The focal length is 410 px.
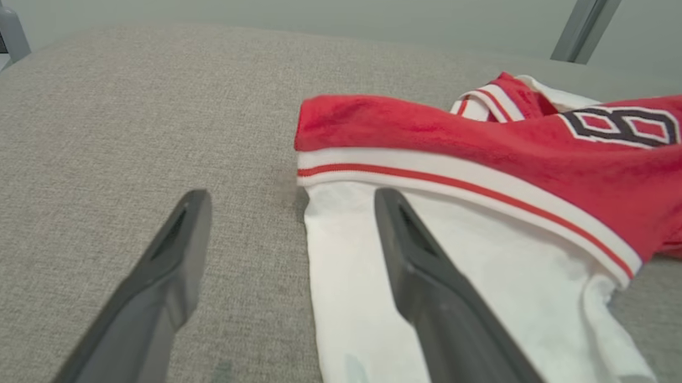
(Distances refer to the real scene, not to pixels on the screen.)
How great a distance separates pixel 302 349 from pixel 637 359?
124 millimetres

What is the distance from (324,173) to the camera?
19.2cm

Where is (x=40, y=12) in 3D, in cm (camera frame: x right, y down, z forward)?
(-51.9, -30.9, 64.6)

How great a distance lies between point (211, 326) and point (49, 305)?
0.07 metres

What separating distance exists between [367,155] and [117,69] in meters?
0.24

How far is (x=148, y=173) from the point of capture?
21.7 centimetres

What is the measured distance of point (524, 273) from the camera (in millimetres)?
190

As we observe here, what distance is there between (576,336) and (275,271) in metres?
0.12

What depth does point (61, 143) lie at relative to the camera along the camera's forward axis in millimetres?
231

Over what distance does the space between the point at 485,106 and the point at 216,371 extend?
22.5 centimetres

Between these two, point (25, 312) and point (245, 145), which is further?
point (245, 145)

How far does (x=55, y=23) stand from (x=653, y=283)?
0.86 meters

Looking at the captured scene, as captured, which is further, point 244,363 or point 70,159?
point 70,159

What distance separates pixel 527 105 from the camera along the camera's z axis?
0.28 meters

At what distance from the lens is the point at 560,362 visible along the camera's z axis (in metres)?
0.16

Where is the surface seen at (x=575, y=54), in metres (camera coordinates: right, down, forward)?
(0.376, -0.221, 0.687)

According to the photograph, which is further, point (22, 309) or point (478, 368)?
point (22, 309)

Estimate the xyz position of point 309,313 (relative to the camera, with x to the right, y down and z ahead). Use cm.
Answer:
(-1.3, 5.0, 16.9)

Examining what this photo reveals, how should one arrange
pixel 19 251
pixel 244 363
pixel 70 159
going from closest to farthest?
pixel 244 363 → pixel 19 251 → pixel 70 159

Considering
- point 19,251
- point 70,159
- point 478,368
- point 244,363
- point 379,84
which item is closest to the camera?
point 478,368

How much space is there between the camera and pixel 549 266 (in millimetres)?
192

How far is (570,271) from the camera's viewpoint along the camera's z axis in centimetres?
19.0

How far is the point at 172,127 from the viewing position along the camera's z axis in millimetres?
249
